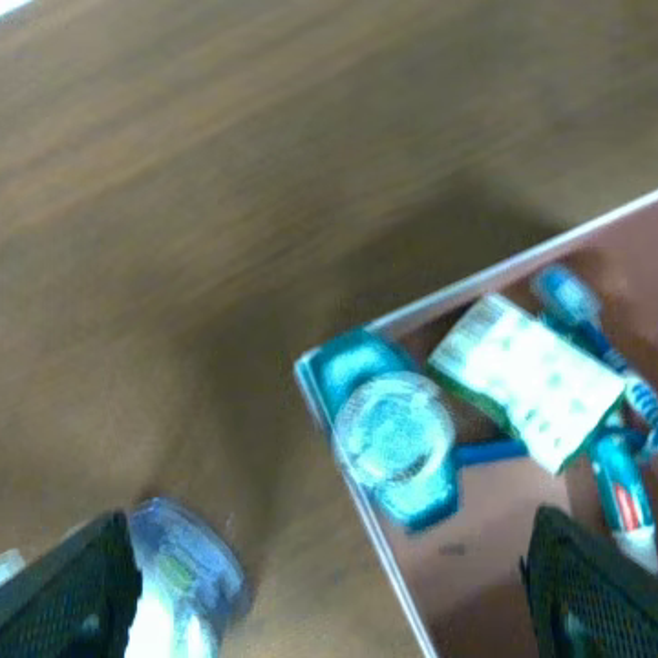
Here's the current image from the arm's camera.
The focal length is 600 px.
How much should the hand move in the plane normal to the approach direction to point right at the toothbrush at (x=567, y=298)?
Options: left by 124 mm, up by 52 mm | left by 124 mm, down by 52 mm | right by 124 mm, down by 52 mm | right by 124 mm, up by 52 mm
right by 124 mm, down by 52 mm
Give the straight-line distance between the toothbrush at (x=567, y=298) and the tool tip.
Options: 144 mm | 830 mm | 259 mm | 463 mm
259 mm
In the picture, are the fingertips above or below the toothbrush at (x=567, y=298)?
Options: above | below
below
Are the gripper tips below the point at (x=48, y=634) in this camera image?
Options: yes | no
no
